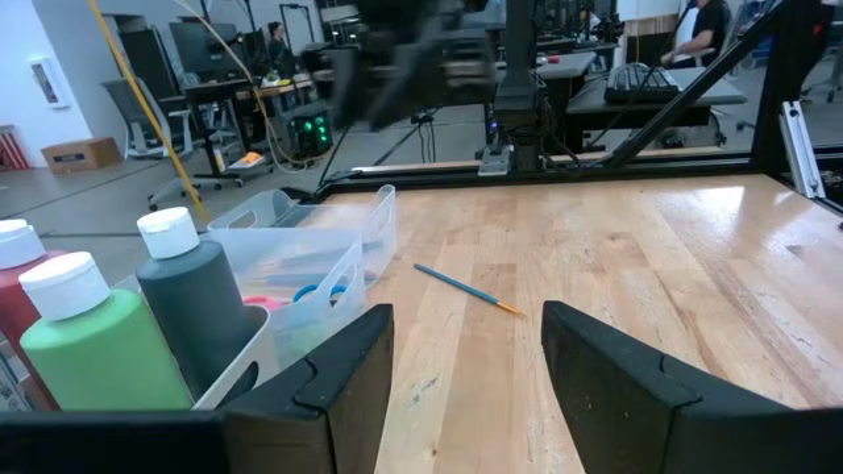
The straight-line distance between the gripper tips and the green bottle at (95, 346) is 18.2 centimetres.
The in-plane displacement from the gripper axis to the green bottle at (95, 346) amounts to 16.0 centimetres left and 5.5 centimetres down.
